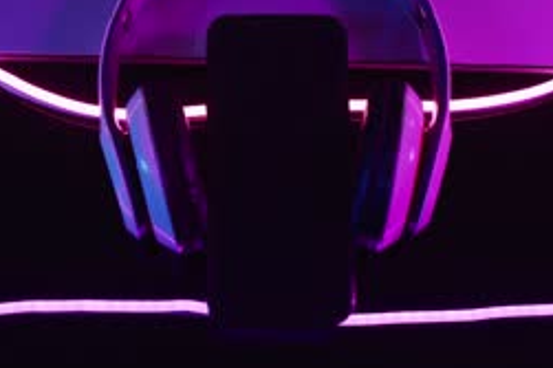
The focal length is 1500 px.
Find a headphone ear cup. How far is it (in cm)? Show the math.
Pixel: (388, 164)
Edge pixels: (375, 250), (399, 82)
Size in pixels = √((399 − 375)² + (250 − 82)²) = 170 px
Real size ≈ 8.7 cm
Depth = focal length × real size / size in pixels = 1500 × 8.7 / 170 = 76.8 cm
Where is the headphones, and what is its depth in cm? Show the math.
Pixel: (386, 120)
Edge pixels: (100, 102), (448, 89)
Size in pixels = √((448 − 100)² + (102 − 89)²) = 348 px
Real size ≈ 18.2 cm
Depth = focal length × real size / size in pixels = 1500 × 18.2 / 348 = 78.4 cm
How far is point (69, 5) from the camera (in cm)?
85.8
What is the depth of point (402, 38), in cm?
86.0
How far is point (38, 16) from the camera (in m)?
0.86
